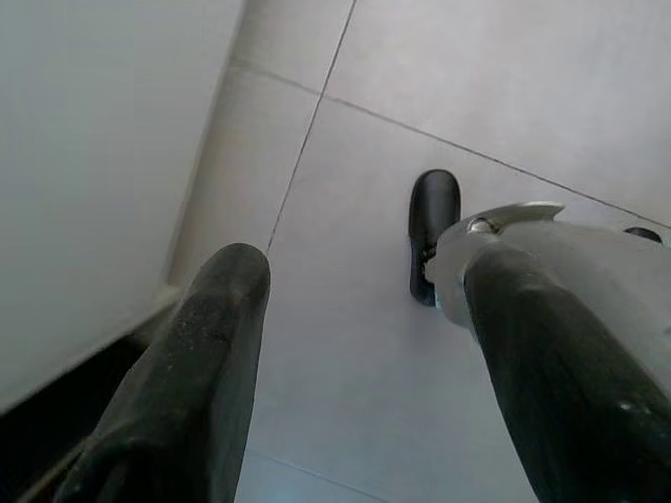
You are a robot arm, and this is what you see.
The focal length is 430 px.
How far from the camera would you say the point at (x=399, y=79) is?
I'd say 58.9 centimetres.
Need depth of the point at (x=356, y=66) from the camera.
Close to 59.0 centimetres.
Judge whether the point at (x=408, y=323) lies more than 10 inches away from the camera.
yes
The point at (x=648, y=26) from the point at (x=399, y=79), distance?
roughly 33.1 centimetres
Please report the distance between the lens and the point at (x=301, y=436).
Roughly 68.0 centimetres.
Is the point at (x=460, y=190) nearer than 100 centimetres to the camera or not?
yes
